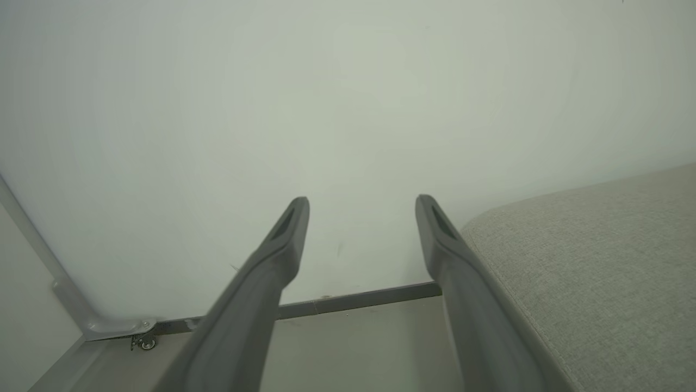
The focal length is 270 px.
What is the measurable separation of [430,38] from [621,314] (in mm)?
473

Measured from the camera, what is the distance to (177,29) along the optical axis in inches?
18.77

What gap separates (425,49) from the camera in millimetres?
475

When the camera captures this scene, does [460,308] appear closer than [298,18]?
Yes

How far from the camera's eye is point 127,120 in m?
0.546

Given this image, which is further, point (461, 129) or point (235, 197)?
point (235, 197)

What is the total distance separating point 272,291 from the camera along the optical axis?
0.257 ft

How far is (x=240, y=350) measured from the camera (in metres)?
0.060

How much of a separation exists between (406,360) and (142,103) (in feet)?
2.541

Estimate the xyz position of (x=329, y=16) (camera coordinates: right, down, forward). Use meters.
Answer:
(-0.038, -0.338, 0.459)

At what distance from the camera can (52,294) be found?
2.209ft

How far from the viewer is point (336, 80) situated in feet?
1.651

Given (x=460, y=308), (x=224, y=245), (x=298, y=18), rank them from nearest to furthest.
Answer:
(x=460, y=308) < (x=298, y=18) < (x=224, y=245)

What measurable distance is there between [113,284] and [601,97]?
123.2cm

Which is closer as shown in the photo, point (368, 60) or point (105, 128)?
point (368, 60)

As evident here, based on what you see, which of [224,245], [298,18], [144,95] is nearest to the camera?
[298,18]

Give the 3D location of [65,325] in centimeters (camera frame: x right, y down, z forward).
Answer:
(-77.2, 30.3, 68.3)

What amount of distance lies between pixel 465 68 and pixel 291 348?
72.5 cm

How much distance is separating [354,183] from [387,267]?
24.2cm

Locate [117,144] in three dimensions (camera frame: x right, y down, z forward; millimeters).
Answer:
(-507, -148, 568)

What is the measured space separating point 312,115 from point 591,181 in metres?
0.611

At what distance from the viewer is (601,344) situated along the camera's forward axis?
0.193 m

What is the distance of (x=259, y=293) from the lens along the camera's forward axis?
0.072 m
